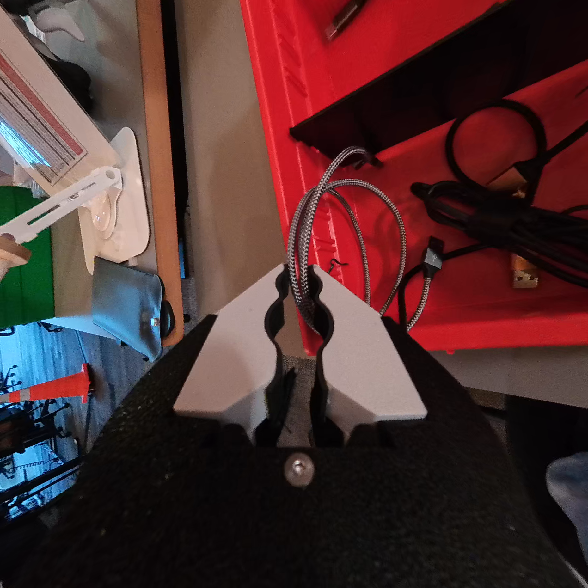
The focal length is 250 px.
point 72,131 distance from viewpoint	0.338 m
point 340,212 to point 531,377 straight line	0.178 m
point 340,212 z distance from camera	0.205 m
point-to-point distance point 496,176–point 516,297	0.083 m
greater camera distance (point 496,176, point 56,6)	point 56,6
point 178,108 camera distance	0.373 m
